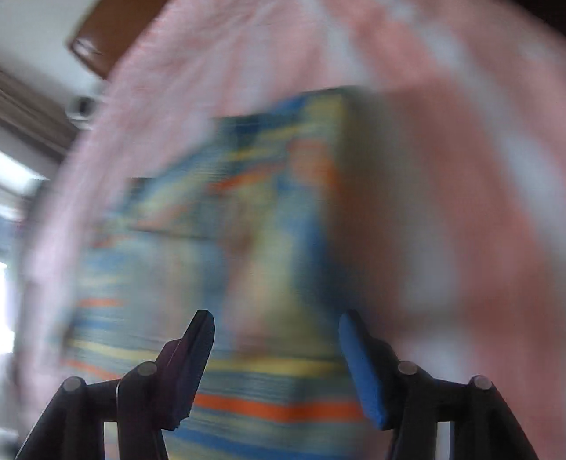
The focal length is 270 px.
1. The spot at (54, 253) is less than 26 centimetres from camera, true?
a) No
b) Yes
a
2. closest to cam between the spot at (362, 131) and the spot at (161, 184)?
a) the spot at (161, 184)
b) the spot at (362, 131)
b
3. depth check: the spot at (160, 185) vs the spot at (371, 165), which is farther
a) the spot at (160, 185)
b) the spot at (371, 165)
a
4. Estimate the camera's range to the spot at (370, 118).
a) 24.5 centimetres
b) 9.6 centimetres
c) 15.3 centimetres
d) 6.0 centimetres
c
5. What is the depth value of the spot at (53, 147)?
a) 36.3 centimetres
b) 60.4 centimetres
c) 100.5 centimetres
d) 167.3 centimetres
d
